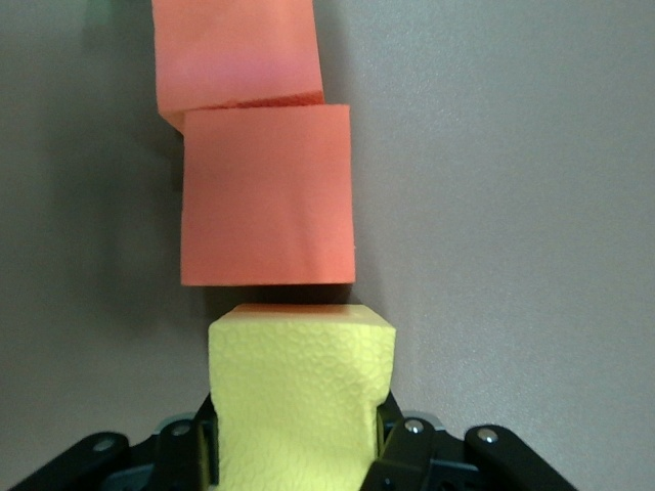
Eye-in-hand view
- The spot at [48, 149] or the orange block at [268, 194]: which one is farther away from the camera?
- the spot at [48, 149]
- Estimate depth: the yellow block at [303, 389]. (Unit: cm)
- 12.3cm
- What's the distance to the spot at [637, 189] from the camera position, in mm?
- 184mm
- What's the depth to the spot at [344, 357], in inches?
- 4.8in
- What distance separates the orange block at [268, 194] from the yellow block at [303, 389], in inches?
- 2.5in
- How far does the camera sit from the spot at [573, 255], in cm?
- 18.3cm
